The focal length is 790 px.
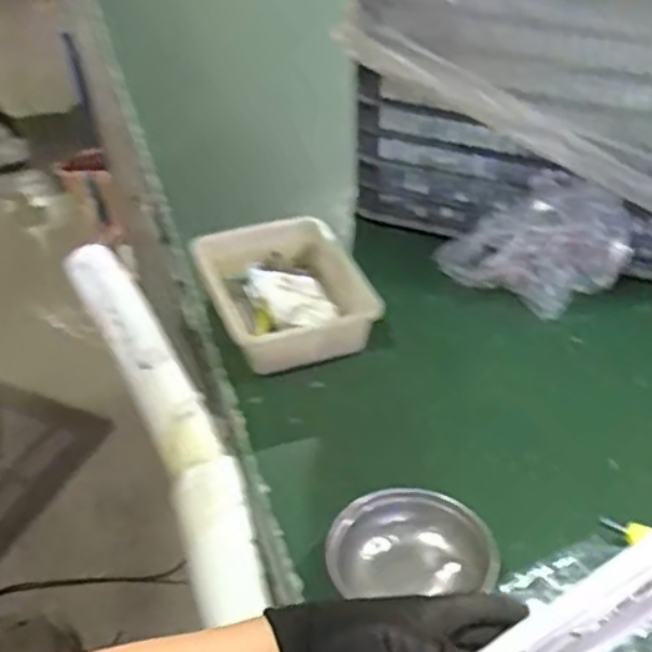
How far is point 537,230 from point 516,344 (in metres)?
0.153

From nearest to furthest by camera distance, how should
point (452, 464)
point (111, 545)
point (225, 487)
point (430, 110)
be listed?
point (225, 487), point (452, 464), point (430, 110), point (111, 545)

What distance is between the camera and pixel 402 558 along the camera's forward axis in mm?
749

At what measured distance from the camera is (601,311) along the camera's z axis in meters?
1.057

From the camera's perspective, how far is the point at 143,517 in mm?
1861

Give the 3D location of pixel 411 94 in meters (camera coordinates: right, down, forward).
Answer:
(0.113, -0.291, 1.061)

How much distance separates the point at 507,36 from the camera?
972 mm

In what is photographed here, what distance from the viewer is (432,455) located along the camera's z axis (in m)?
0.882

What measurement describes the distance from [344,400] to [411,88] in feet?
1.369

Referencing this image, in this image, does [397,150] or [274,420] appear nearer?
[274,420]

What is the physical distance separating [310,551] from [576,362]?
430 millimetres

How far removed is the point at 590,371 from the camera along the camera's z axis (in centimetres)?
96.5

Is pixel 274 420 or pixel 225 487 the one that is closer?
pixel 225 487

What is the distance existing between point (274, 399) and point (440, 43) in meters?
0.471

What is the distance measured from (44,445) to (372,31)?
1.443 meters

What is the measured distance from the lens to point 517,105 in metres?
1.033

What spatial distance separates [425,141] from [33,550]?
1285mm

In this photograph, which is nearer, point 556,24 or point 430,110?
point 556,24

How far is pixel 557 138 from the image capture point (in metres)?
1.054

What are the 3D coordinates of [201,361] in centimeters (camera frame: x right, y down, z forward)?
(-15.8, 4.9, 102.9)

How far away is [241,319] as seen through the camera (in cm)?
95.7

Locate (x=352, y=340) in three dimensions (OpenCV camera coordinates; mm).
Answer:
(34, 20, 963)

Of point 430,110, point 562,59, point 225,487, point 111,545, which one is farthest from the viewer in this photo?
point 111,545
